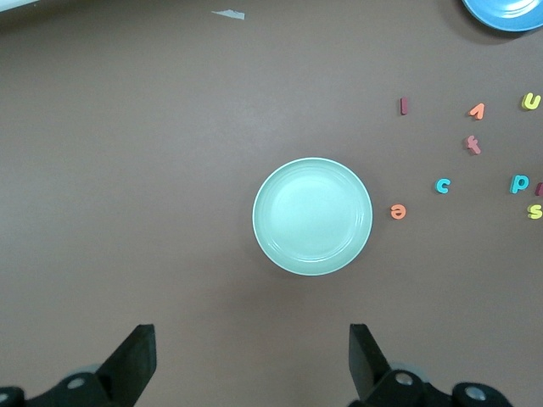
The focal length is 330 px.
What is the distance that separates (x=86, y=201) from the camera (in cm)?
56.5

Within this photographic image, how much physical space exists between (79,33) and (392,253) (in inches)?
25.29

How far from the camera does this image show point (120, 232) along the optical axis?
1.873 feet

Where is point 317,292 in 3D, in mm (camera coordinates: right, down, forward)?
(77, 150, 582)

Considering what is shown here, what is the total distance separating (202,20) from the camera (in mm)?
532

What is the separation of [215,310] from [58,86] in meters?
0.465

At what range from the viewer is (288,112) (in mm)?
549

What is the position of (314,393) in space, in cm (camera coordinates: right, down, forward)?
(7.4, 34.5, 60.3)

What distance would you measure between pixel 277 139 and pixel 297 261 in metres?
0.210

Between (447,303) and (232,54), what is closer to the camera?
(232,54)

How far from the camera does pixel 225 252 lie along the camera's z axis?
575 mm

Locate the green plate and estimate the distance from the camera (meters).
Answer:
(312, 216), 0.563 meters

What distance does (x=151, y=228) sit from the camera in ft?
1.870

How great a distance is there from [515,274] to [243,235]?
1.594 ft

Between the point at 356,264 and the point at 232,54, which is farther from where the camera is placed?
the point at 356,264

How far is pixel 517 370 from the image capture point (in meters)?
0.598

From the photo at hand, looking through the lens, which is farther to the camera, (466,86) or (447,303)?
(447,303)

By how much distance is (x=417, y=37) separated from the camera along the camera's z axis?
21.08 inches
